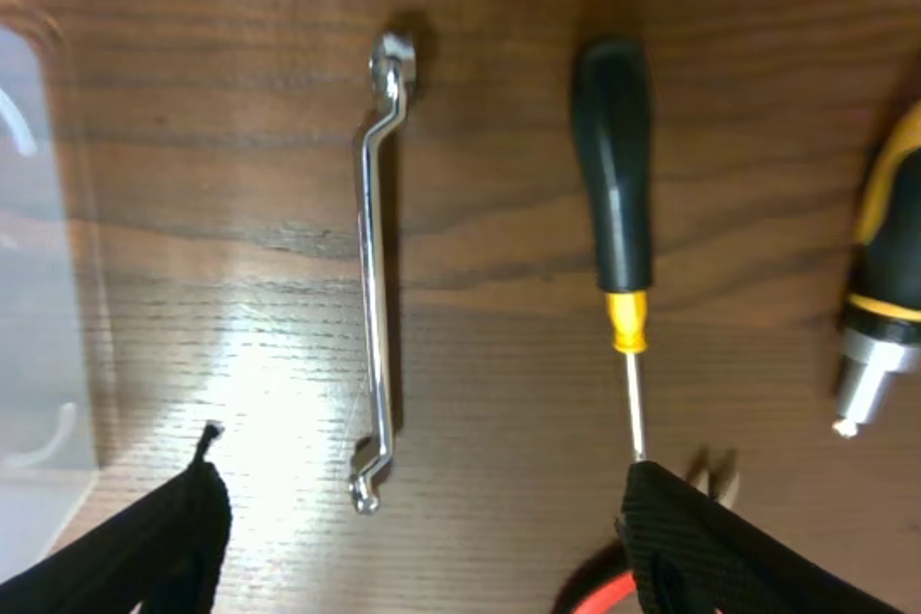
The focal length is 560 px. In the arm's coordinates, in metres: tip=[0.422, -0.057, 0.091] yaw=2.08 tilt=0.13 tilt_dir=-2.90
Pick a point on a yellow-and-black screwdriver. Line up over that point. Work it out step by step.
Yellow-and-black screwdriver: pixel (913, 237)
Where the gripper would land: (412, 314)
Offset right in the picture ≈ 0.147 m
Offset up in the picture ≈ 0.032 m
Picture right, in the arm's axes = (cos(yaw), sin(yaw)) = (cos(2.08), sin(2.08)) = (-0.487, 0.873)
Picture up, in the arm's axes = (-sin(yaw), cos(yaw)) = (-0.873, -0.487)
Move = offset right * picture right + offset up * picture up = 0.147 * (-0.487, 0.873) + 0.032 * (-0.873, -0.487) = (-0.100, 0.113) m
Target = tip + move = (0.422, -0.057) + (-0.100, 0.113) = (0.322, 0.056) m
Distance to move = sqrt((-0.100)^2 + 0.113^2) = 0.151 m
Lined up before the move (within 0.02 m)? 0.151 >= 0.02, so no
